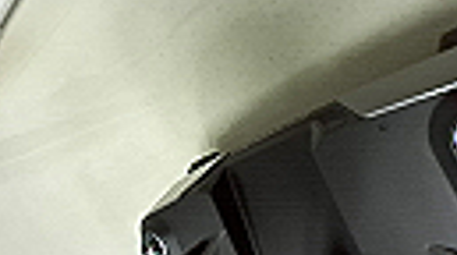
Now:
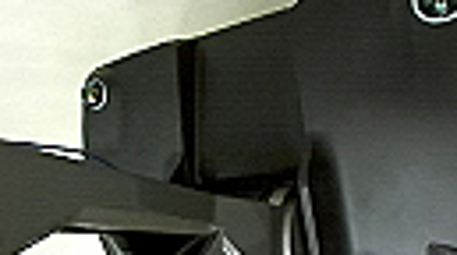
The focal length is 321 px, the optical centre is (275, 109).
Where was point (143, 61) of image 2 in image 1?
[183, 208]
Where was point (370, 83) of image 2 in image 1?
[430, 232]
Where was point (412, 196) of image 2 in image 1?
out of view
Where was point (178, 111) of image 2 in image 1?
out of view
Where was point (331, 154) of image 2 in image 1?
out of view
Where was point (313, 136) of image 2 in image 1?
out of view
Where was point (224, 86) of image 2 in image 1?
[270, 216]
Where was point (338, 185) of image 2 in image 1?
out of view
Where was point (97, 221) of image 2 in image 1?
out of view
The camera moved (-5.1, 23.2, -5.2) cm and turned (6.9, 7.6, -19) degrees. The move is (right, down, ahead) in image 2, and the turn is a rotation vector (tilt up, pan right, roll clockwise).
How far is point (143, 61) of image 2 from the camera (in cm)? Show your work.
In image 1: (183, 208)
Lens distortion: small
Corrected for the turn = (183, 208) rotated by (-6.9, -7.6, 19) degrees = (93, 211)
Parallax in y = 211 - 61 = 150 px
Pixels from centre = 211 - 109 = 102 px
Depth = (focal length * move down - pixels from centre * move ahead) / parallax = (321 * 23.2 - 102 * (-5.2)) / 150 = (7447.2 - (-530.4)) / 150 = 7977.6 / 150 = 53.2 cm
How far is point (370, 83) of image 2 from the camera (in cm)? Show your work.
In image 1: (430, 232)
Lens distortion: small
Corrected for the turn = (430, 232) rotated by (-6.9, -7.6, 19) degrees = (334, 310)
Parallax in y = 310 - 83 = 227 px
Pixels from centre = 310 - 109 = 201 px
Depth = (focal length * move down - pixels from centre * move ahead) / parallax = (321 * 23.2 - 201 * (-5.2)) / 227 = (7447.2 - (-1045.2)) / 227 = 8492.4 / 227 = 37.4 cm
